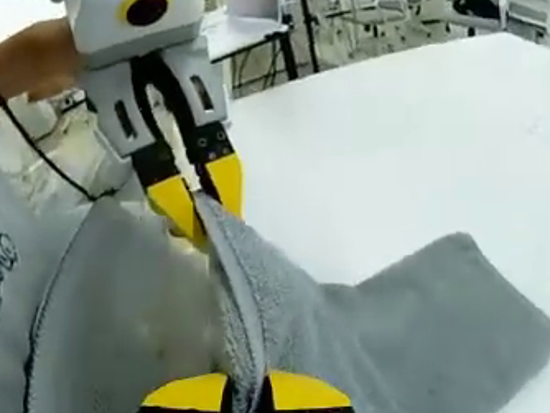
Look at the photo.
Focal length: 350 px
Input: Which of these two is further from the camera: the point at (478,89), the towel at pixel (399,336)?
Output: point at (478,89)
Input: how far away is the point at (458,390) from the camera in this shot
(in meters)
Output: 0.242
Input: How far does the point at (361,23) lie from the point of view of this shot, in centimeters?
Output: 283.4
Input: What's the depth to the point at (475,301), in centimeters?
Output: 30.2
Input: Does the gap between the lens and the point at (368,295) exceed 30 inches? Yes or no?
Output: No.
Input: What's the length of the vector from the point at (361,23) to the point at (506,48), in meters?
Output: 2.324
